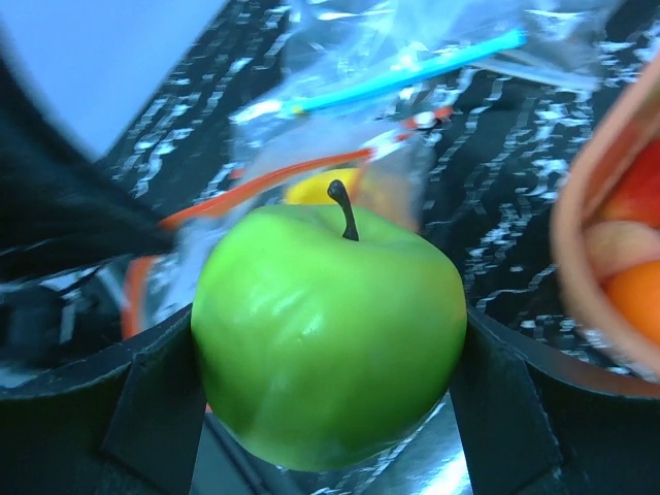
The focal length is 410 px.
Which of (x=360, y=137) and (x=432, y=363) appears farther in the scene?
(x=360, y=137)

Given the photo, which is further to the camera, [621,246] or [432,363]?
[621,246]

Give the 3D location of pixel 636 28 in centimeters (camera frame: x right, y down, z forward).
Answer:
(27.9, -20.6, 36.8)

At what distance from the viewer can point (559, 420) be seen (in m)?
0.070

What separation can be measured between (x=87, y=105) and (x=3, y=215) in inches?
21.28

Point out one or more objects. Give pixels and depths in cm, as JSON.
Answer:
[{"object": "green apple", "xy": [330, 340], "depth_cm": 9.2}]

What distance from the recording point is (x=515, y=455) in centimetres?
8.7

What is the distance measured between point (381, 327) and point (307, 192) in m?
0.281

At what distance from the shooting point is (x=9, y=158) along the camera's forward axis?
0.451 feet

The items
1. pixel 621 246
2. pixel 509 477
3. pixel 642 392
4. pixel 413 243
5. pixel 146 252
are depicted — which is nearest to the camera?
pixel 642 392

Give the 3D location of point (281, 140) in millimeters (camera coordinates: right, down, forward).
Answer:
(-65, -136, 494)

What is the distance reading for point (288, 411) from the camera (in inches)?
3.77

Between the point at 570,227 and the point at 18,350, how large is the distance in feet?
1.513

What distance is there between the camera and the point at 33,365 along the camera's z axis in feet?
1.283

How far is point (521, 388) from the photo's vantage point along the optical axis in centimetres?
8.4

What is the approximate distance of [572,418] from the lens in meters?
0.066

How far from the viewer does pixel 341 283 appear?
96 millimetres

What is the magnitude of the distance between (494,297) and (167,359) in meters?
0.318
